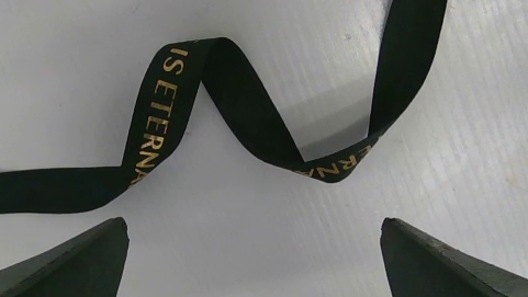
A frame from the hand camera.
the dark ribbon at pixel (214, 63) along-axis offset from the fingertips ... 4 in
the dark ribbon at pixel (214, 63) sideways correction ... left by 1 in
